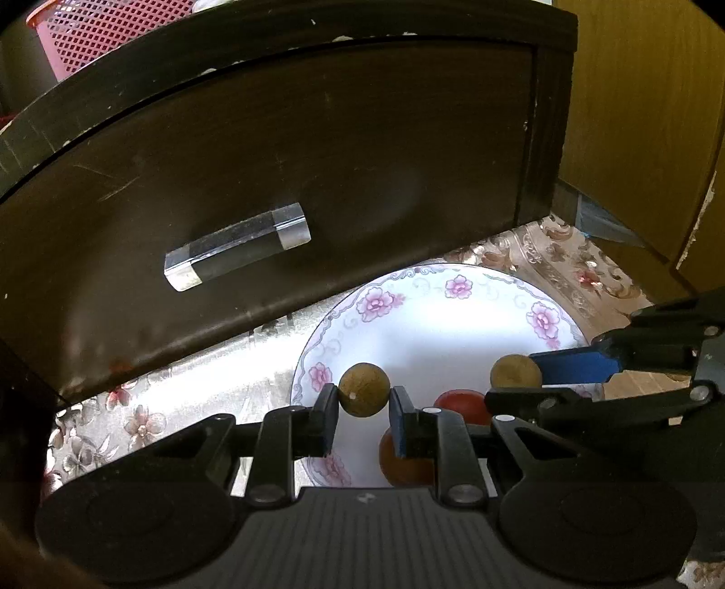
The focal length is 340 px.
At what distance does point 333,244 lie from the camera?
22.5 cm

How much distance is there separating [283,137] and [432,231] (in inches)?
5.27

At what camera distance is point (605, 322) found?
0.217m

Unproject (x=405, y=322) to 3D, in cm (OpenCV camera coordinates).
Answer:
(2.8, 0.6, 22.9)

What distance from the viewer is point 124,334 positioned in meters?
0.202

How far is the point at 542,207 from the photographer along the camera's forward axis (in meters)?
0.272

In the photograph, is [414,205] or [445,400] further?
[414,205]

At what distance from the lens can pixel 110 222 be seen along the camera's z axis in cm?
14.8

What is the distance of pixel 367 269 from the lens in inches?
9.89

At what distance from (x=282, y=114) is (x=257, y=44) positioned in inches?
1.71

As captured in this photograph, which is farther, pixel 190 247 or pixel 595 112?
pixel 595 112

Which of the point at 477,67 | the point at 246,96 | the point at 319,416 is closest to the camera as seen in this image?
the point at 319,416

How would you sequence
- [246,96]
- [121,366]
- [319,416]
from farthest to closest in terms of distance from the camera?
[121,366] → [246,96] → [319,416]

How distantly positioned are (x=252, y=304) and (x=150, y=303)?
0.075 metres

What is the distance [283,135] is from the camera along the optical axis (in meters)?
0.161

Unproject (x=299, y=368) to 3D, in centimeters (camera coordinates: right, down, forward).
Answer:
(-3.8, 3.2, 19.6)

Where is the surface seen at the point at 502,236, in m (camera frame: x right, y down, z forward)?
(0.121, -0.068, 0.273)

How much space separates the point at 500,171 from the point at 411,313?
132mm

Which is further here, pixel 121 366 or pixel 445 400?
pixel 121 366

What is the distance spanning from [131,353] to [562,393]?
27.8cm

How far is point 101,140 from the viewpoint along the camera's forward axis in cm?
11.6

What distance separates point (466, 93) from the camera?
6.90 inches

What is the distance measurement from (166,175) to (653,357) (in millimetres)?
253
